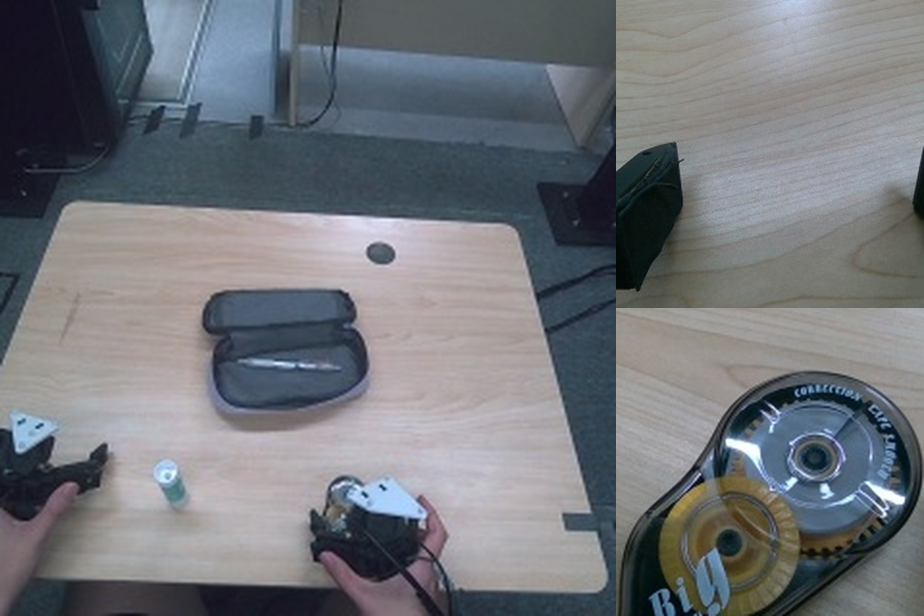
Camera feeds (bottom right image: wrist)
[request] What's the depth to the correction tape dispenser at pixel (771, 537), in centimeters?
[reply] 8.3 centimeters
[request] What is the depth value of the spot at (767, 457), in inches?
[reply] 3.3 inches
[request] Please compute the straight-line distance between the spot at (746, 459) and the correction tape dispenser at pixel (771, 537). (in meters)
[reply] 0.016 meters
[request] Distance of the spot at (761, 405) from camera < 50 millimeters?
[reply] No
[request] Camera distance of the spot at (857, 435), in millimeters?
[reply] 87 millimeters
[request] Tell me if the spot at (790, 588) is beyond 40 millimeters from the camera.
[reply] Yes
